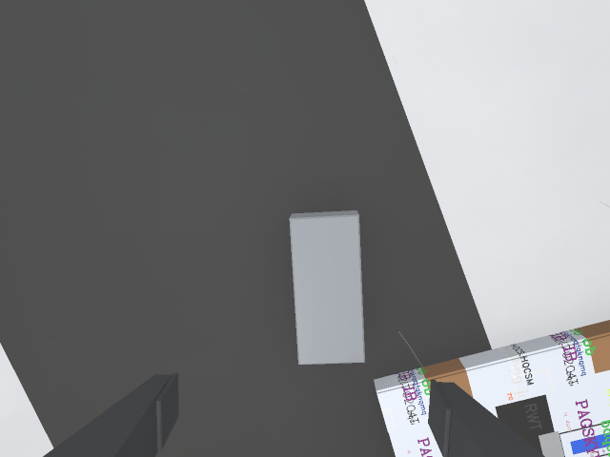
**Question:** what's the real distance the spot at (399, 300) to the block seen at (328, 287)
(a) 3.8 cm (b) 6.1 cm (c) 2.4 cm
**Answer:** a

**Question:** what's the real distance the spot at (120, 223) to the spot at (494, 418)
(a) 37.6 cm (b) 17.3 cm
**Answer:** b

**Question:** what's the real distance the spot at (567, 156) to the spot at (542, 178)
Give it in centimeters.
**Answer:** 1.3 cm

**Question:** what's the real distance the spot at (435, 150) to the spot at (302, 106)
(a) 9.0 cm (b) 6.0 cm
**Answer:** b

**Question:** Camera distance of the block seen at (328, 287)?
(a) 19.9 cm (b) 9.2 cm (c) 4.3 cm
**Answer:** a

**Question:** How far does the spot at (399, 300) lie from the point of view of this shot?
(a) 21.6 cm (b) 30.9 cm
**Answer:** a

**Question:** Quick one: depth of the spot at (302, 106)?
(a) 39.4 cm (b) 20.5 cm
**Answer:** b

**Question:** How far away from the viewer does the spot at (435, 150) sit?
(a) 30.7 cm (b) 68.6 cm (c) 45.9 cm (d) 20.5 cm
**Answer:** d

